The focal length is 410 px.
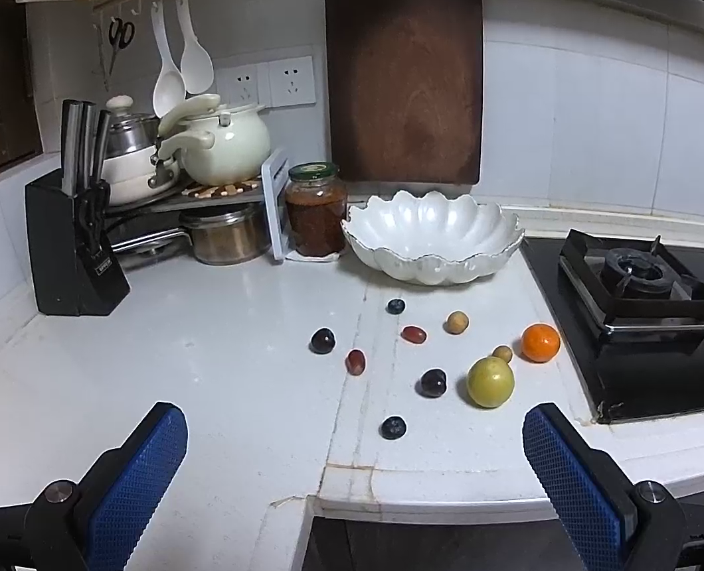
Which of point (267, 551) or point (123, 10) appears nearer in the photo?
point (267, 551)

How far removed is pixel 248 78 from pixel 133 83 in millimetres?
228

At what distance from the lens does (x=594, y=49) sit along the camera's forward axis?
0.55m

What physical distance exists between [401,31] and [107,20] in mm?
544

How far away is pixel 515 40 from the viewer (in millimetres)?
578

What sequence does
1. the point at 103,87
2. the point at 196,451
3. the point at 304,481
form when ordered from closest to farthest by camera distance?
the point at 304,481
the point at 196,451
the point at 103,87

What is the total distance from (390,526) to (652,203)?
2.616ft

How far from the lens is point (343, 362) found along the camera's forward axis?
0.45 meters

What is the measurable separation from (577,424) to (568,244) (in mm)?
336

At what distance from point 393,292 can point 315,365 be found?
176mm

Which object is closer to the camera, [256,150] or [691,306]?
[691,306]

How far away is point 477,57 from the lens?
1.913ft

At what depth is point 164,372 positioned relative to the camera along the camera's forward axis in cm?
44.2

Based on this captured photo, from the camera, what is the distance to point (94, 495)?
2.53 inches

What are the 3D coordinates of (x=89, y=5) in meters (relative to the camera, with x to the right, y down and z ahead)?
(-0.523, -0.560, 0.540)

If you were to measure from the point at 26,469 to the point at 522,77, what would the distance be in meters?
0.92

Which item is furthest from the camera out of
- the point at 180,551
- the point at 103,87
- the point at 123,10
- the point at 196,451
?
the point at 103,87

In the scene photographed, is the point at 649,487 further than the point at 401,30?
No

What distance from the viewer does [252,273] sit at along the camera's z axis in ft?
2.13

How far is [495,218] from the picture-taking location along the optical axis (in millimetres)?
666

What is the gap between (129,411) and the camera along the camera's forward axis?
383mm

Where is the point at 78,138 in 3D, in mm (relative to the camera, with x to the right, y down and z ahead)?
(-362, -196, 424)

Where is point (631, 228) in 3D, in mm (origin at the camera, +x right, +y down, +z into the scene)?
(578, -120, 696)
